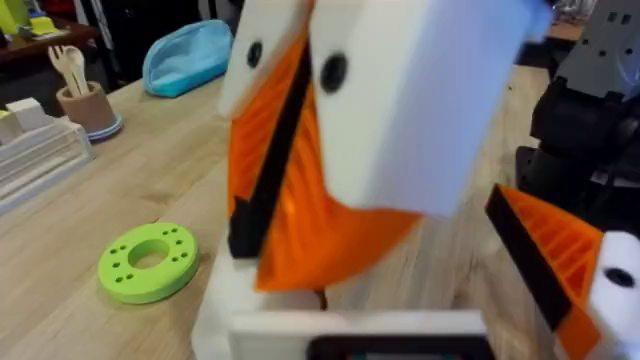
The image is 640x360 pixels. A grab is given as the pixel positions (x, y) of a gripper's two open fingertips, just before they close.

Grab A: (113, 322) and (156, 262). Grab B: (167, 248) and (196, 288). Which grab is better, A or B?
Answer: A

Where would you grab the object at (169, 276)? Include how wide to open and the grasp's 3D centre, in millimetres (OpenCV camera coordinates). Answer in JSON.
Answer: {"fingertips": [[114, 318], [152, 260]], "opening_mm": 65, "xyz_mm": [-168, 95, 335]}

